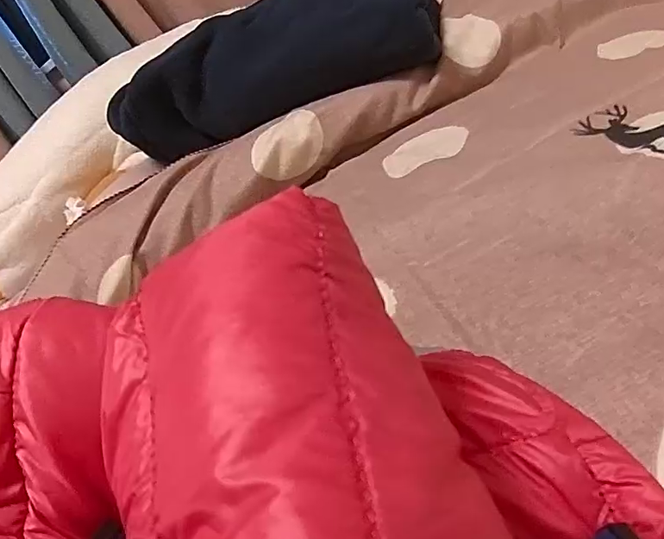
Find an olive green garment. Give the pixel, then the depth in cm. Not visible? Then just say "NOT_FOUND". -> NOT_FOUND
